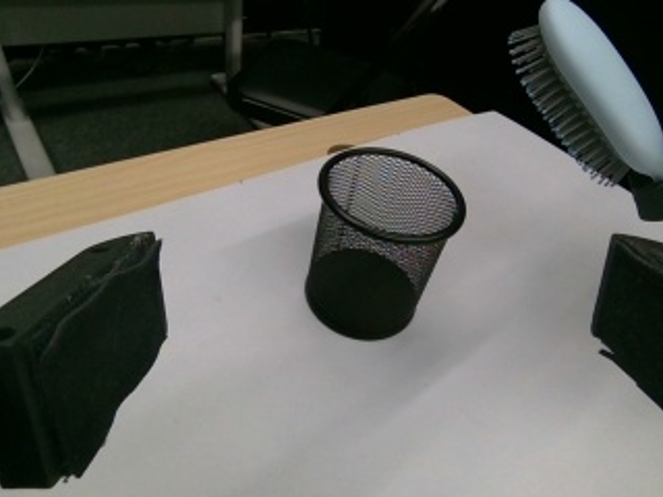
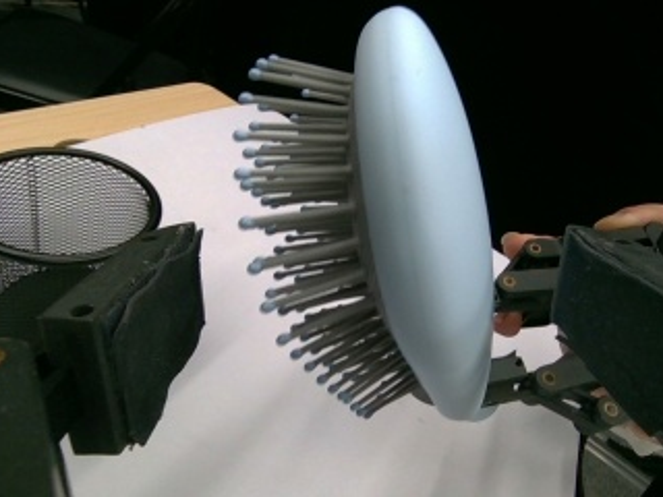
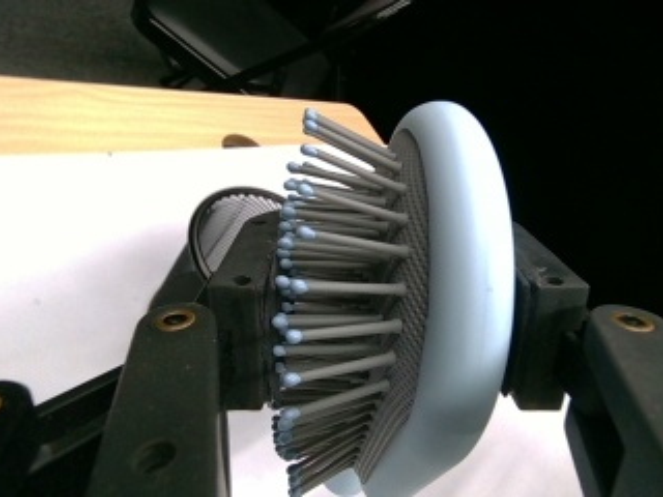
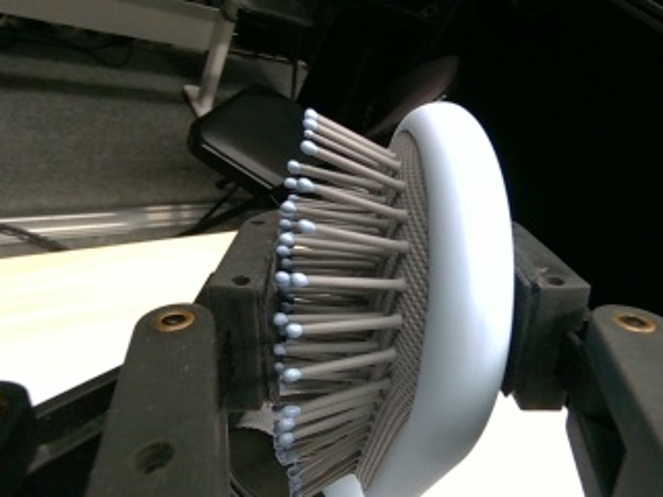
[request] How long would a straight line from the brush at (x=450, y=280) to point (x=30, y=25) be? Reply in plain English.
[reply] The Euclidean distance from the brush at (x=450, y=280) to point (x=30, y=25) measures 83 inches.
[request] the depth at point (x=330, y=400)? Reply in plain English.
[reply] The camera's distance to point (x=330, y=400) comes out to 3 inches.
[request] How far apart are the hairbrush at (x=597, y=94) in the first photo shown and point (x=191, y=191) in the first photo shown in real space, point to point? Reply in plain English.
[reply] A straight line from the hairbrush at (x=597, y=94) in the first photo shown to point (x=191, y=191) in the first photo shown would be 13 inches long.
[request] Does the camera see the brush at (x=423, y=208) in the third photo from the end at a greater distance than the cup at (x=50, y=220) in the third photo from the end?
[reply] No
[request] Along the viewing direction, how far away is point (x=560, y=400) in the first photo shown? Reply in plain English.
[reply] Judging by eye, point (x=560, y=400) in the first photo shown is 12 inches from the camera.
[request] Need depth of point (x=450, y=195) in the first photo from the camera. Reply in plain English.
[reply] Along the camera's viewing axis, point (x=450, y=195) in the first photo is 11 inches out.
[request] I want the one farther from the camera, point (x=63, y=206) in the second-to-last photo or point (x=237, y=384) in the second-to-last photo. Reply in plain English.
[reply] Between point (x=63, y=206) in the second-to-last photo and point (x=237, y=384) in the second-to-last photo, the one lying at greater depth is point (x=63, y=206) in the second-to-last photo.
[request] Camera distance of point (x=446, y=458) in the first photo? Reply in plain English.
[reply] Along the camera's viewing axis, point (x=446, y=458) in the first photo is 10 inches out.
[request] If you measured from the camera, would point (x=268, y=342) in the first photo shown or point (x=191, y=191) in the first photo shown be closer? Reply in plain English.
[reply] Comparing point (x=268, y=342) in the first photo shown and point (x=191, y=191) in the first photo shown, the smaller distance from the camera belongs to point (x=268, y=342) in the first photo shown.
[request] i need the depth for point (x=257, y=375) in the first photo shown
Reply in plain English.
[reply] The z-distance from the camera to point (x=257, y=375) in the first photo shown is 11 inches.
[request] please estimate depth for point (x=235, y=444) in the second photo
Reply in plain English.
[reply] Measured from the camera, point (x=235, y=444) in the second photo is 11 inches away.
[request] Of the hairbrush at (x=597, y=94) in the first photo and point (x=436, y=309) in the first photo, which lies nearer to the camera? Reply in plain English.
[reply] Out of the hairbrush at (x=597, y=94) in the first photo and point (x=436, y=309) in the first photo, closest to the camera is the hairbrush at (x=597, y=94) in the first photo.
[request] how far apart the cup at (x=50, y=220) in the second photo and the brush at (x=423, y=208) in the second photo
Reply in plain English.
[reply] The cup at (x=50, y=220) in the second photo and the brush at (x=423, y=208) in the second photo are 11 inches apart.
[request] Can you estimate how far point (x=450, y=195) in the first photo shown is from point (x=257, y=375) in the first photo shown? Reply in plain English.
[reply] Going straight from point (x=257, y=375) in the first photo shown to point (x=450, y=195) in the first photo shown covers 6 inches.
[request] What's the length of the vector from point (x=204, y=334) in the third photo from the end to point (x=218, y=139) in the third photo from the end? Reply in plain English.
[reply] distance from point (x=204, y=334) in the third photo from the end to point (x=218, y=139) in the third photo from the end is roughly 10 inches
